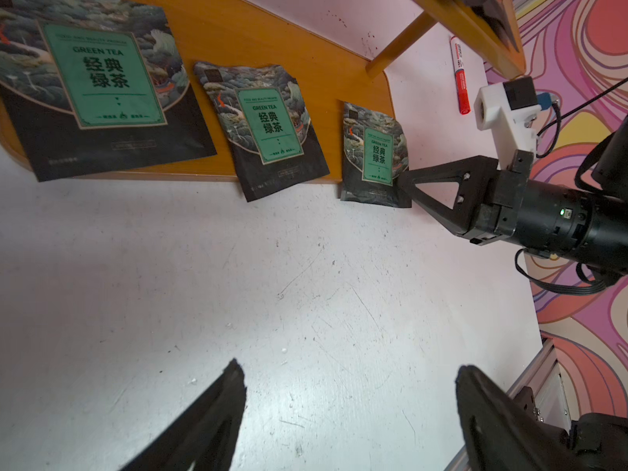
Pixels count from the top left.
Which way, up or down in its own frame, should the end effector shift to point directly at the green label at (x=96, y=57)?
Move up.
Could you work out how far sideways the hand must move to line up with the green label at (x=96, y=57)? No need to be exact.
13 centimetres left, more or less.
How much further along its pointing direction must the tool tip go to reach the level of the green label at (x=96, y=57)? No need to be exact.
Close to 10 centimetres.
